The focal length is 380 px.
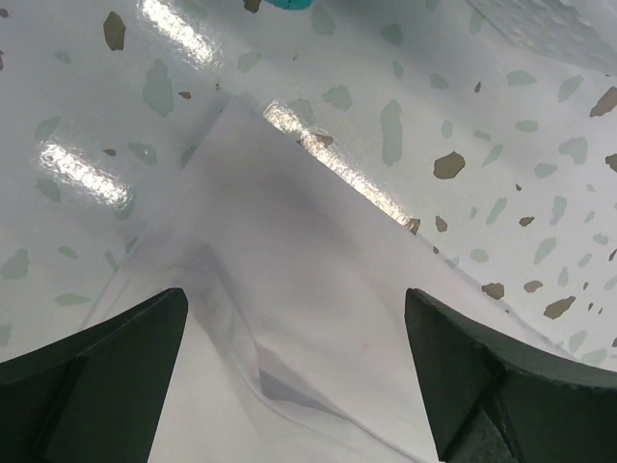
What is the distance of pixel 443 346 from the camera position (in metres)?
0.105

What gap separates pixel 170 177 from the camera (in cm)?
17.4

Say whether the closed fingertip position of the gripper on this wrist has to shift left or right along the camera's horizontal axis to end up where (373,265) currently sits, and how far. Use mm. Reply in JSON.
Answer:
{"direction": "right", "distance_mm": 41}

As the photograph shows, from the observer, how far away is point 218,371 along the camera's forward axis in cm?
21.3

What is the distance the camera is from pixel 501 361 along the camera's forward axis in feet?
0.257

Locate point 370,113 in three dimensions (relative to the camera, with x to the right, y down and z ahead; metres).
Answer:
(0.028, -0.060, 0.185)

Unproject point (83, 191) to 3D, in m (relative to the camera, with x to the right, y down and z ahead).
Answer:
(-0.104, -0.019, 0.168)

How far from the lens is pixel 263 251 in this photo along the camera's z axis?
0.196 metres

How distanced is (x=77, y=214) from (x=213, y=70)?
9.0 cm

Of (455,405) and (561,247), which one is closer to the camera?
(455,405)

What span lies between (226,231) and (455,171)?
12.7 cm

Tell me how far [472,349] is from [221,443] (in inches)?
7.84

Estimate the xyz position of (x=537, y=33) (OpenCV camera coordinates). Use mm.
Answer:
(89, -81, 149)

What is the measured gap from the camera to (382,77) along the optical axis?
7.11 inches

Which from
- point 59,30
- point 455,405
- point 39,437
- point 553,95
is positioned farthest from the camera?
point 553,95

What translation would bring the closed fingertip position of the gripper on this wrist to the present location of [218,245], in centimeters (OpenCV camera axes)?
(-4.0, -1.9, 4.1)

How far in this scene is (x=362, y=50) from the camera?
17.5cm

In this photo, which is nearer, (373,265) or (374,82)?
(374,82)

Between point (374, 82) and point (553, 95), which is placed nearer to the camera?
point (374, 82)

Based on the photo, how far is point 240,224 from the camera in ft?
0.618

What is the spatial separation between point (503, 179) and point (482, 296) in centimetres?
7.5

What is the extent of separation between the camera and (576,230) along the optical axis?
0.237m

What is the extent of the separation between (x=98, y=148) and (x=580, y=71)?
0.248 metres

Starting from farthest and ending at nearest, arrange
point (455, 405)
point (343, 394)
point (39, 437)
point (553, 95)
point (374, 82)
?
point (343, 394), point (553, 95), point (374, 82), point (455, 405), point (39, 437)

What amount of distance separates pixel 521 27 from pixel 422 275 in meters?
0.131

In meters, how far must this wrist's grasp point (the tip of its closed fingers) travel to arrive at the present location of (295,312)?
0.066

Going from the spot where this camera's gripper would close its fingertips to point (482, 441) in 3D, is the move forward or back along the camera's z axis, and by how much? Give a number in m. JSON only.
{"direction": "back", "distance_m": 0.065}
